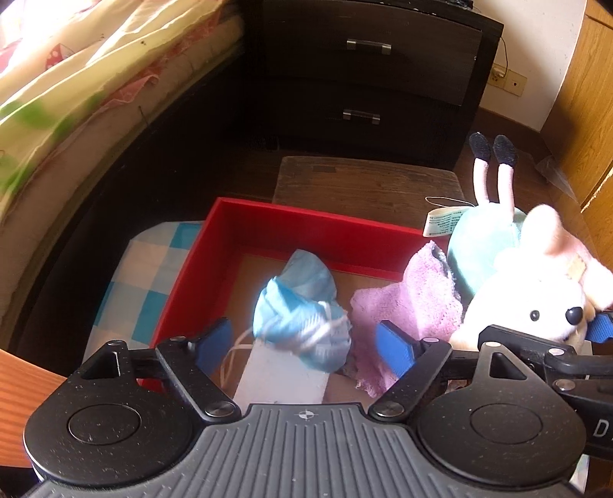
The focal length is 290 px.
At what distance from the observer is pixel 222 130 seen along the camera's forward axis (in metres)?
0.548

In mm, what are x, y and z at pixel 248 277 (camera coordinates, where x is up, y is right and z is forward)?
(-18, -56, 277)

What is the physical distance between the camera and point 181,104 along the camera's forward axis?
39.7cm

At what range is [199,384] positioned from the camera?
0.070 meters

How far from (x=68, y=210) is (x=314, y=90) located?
57.4 centimetres

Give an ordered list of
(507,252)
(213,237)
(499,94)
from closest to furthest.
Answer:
(507,252) → (213,237) → (499,94)

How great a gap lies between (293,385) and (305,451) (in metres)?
0.143

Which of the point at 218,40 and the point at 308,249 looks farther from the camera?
the point at 218,40

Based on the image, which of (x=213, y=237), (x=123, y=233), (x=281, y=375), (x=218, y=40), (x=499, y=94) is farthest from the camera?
(x=499, y=94)

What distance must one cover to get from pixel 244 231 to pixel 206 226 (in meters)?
0.047

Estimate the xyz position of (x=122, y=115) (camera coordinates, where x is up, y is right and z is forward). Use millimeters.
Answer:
(186, -237, 281)

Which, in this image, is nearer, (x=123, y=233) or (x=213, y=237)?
(x=213, y=237)

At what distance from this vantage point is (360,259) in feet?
0.886

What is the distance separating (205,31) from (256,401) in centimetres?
57.1

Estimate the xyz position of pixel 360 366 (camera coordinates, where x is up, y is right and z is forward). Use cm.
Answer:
(-8.3, 4.3, 20.9)

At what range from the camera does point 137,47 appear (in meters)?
0.254

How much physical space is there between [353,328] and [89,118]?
0.358 metres

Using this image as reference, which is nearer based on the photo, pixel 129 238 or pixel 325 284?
pixel 325 284

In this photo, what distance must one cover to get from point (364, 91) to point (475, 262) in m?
0.560

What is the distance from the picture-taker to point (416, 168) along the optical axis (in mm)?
397

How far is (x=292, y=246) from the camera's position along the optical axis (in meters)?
0.275

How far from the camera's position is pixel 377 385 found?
19.4 cm

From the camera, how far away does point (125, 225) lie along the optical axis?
13.24 inches
